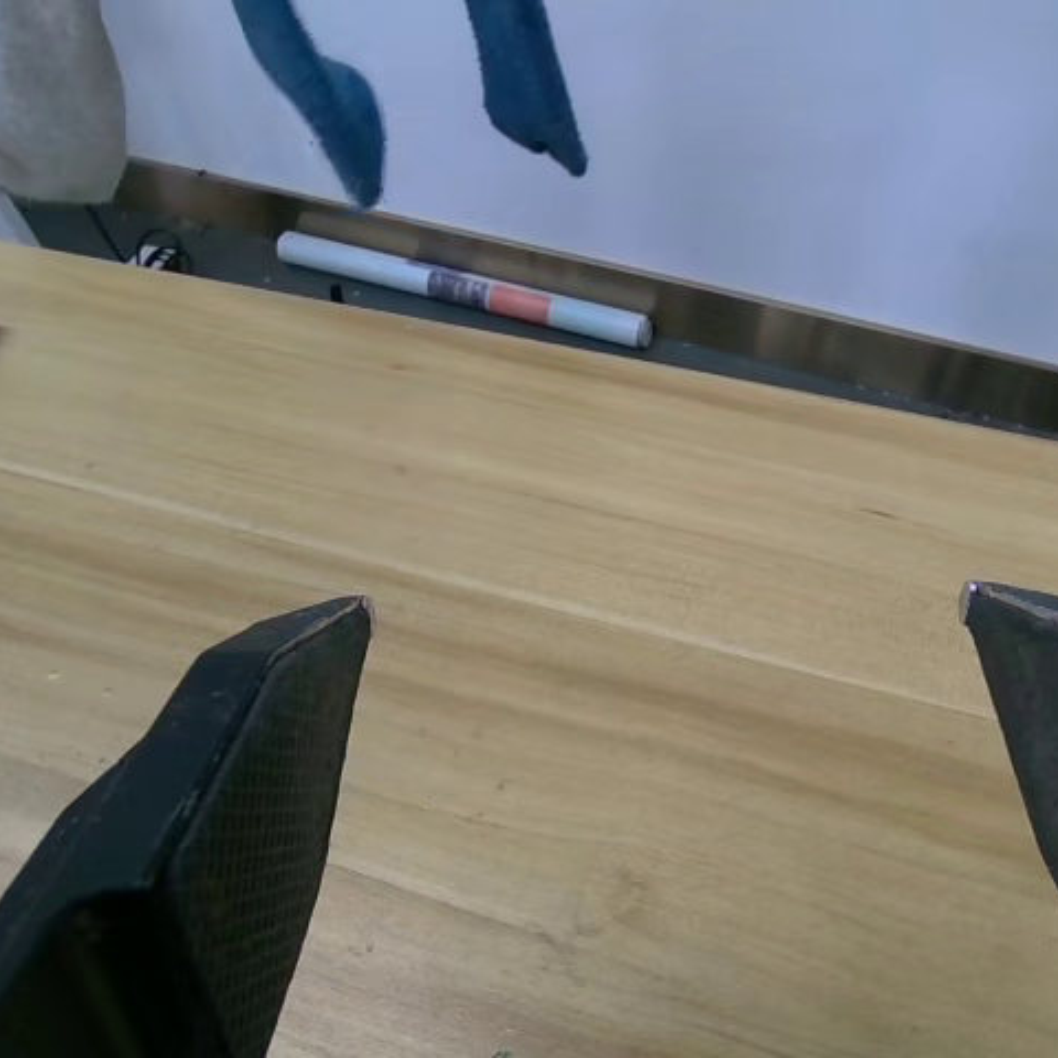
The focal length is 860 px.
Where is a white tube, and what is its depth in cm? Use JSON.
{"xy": [503, 298], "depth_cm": 122.5}
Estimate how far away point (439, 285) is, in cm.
124.4
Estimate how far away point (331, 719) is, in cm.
9.1
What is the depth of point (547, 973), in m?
0.19
